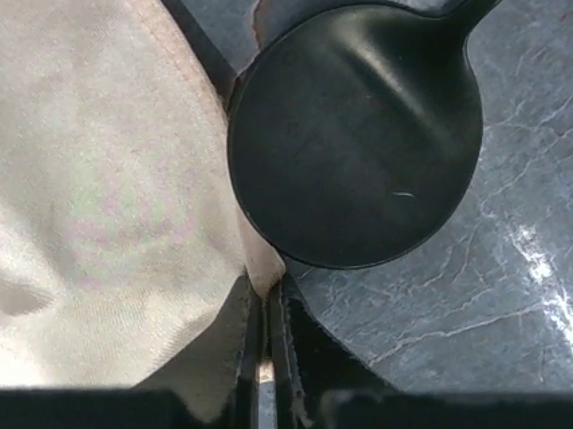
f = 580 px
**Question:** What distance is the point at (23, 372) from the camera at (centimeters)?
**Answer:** 17 centimeters

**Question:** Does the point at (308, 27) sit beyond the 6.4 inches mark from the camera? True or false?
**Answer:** false

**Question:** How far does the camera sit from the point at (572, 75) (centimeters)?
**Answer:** 12 centimeters

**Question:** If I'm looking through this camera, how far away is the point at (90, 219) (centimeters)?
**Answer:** 14 centimeters

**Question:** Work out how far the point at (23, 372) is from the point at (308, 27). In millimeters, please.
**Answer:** 129 millimeters

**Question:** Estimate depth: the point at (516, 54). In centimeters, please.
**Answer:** 12 centimeters

